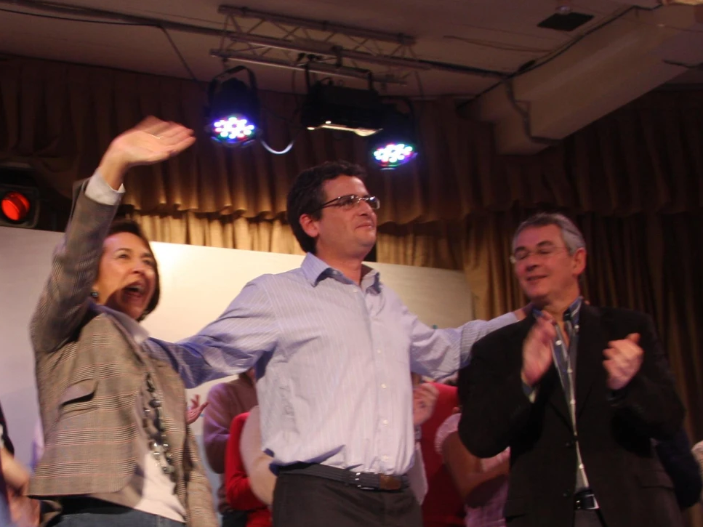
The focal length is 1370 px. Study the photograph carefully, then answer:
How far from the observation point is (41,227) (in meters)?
6.89

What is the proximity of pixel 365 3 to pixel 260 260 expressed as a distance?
55.0 inches

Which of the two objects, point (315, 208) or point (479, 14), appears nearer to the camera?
point (315, 208)

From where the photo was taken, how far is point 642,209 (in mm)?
7857

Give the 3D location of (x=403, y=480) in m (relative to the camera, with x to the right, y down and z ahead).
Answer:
(0.11, 0.48, 3.01)

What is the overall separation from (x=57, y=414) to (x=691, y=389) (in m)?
5.67

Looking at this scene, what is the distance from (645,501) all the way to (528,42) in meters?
4.45

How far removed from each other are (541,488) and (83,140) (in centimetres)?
435

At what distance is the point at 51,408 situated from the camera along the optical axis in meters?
2.78

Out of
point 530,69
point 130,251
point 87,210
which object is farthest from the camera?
point 530,69

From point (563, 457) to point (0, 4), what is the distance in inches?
169

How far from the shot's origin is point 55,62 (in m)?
7.15

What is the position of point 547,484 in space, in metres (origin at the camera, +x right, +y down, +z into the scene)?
(0.46, 0.52, 3.27)

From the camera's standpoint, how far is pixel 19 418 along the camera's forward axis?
6.24 meters

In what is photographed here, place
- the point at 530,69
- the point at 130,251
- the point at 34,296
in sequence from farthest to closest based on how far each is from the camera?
the point at 530,69, the point at 34,296, the point at 130,251

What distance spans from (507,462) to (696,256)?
15.3ft

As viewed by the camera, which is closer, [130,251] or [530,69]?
[130,251]

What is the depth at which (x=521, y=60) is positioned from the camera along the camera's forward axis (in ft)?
25.0

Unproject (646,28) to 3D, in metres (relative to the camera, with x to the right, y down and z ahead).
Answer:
(1.39, -1.11, 6.85)

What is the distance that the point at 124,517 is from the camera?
2.62 meters

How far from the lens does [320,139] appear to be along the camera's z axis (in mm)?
7645

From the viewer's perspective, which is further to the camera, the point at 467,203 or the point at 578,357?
the point at 467,203

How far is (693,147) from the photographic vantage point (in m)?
7.95
